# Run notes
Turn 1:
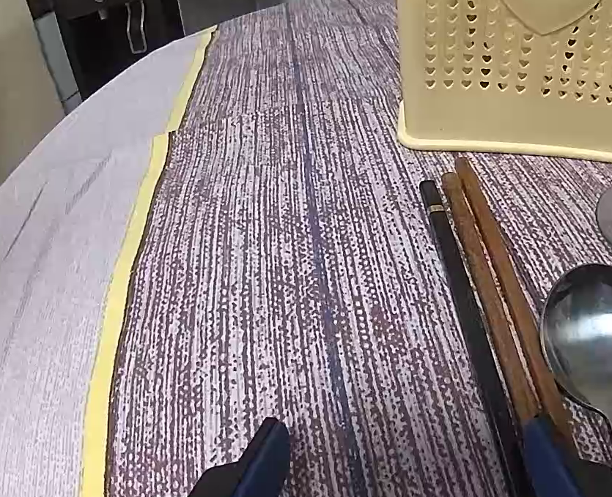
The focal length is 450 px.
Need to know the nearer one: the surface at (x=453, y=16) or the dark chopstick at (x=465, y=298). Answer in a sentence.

The dark chopstick at (x=465, y=298) is in front.

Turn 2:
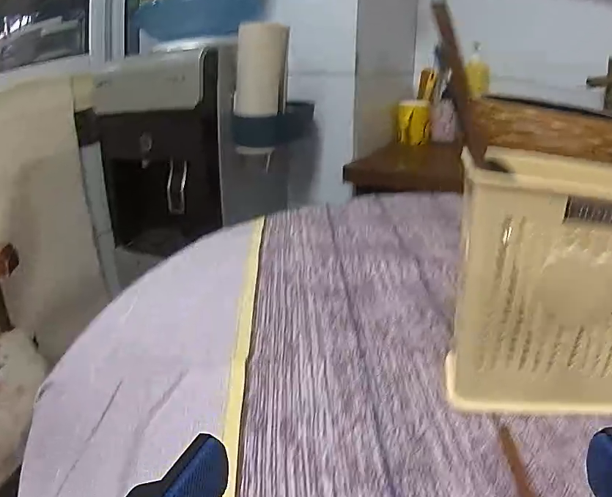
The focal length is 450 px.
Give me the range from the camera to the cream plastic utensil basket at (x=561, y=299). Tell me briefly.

Estimated at 212 mm.

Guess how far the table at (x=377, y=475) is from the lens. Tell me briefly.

Around 221 mm.

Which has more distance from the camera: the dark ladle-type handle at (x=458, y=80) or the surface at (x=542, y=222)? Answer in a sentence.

It would be the dark ladle-type handle at (x=458, y=80).

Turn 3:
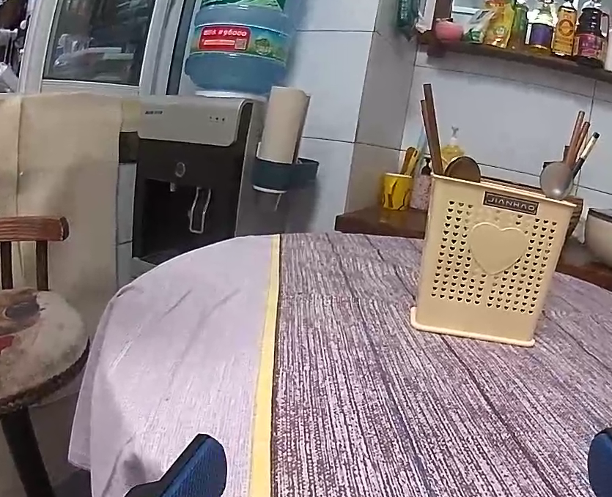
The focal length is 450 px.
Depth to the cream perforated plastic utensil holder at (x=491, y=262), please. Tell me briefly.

Somewhere near 399 mm.

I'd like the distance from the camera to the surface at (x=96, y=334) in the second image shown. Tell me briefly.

Close to 365 mm.

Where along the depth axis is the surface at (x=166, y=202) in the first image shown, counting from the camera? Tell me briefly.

230 mm or so.

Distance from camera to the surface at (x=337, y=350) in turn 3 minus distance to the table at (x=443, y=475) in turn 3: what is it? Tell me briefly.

About 148 mm further away.

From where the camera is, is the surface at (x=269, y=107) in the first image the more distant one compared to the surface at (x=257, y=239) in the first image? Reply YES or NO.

YES

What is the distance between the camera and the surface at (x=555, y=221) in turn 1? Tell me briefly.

About 172 mm from the camera.

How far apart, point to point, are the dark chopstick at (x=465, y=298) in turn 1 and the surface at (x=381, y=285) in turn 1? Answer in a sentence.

They're about 31 mm apart.

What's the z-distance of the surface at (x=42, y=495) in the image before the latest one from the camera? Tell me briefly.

Roughly 210 mm.

